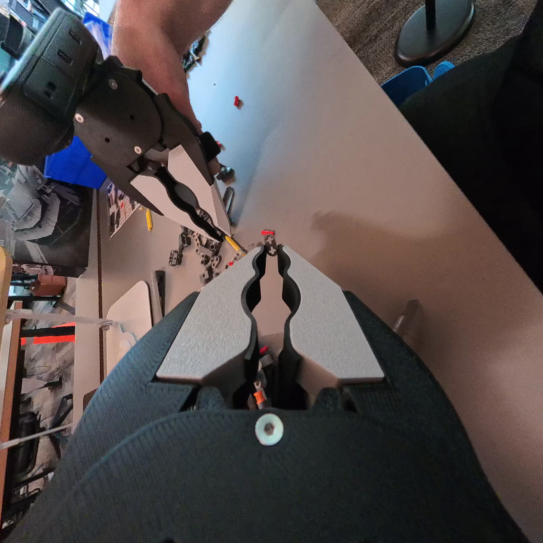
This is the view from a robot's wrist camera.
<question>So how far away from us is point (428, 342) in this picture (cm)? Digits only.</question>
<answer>14.4</answer>
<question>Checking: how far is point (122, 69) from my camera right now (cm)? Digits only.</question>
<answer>15.8</answer>
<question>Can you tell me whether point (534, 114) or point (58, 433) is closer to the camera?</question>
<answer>point (534, 114)</answer>
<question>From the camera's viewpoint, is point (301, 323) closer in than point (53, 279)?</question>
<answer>yes</answer>
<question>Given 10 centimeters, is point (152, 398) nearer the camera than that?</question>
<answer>yes</answer>
